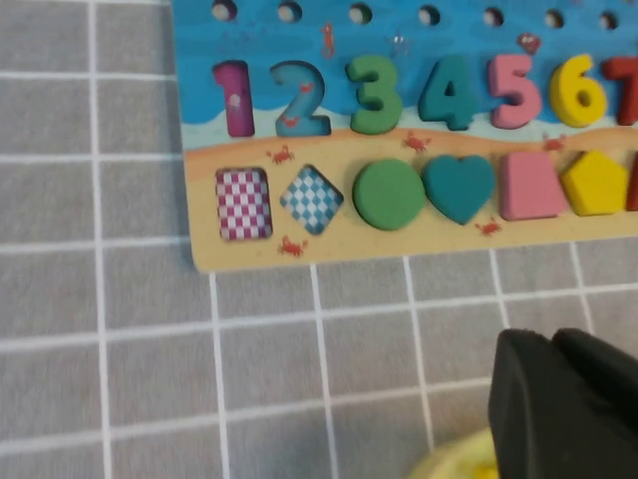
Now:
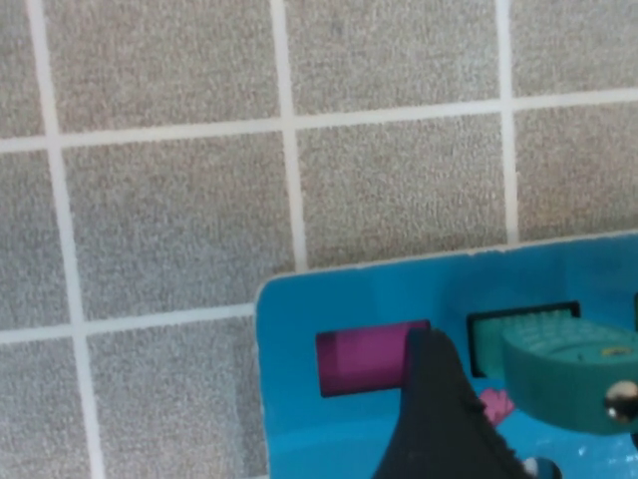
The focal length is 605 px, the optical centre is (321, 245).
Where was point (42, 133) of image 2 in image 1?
out of view
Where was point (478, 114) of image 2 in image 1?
out of view
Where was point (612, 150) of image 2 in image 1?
out of view
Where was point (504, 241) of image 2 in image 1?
out of view
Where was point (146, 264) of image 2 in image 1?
out of view
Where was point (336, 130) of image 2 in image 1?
out of view
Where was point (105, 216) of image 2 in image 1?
out of view
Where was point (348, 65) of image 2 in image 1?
out of view
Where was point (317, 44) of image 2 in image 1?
out of view
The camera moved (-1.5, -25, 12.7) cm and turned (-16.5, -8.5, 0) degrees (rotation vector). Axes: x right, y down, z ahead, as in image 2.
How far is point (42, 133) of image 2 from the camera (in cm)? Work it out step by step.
In image 1: out of view, so can't triangulate
Estimated depth ≈ 12.2 cm
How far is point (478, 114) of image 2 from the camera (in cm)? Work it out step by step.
In image 1: out of view, so can't triangulate
Estimated depth ≈ 12.9 cm
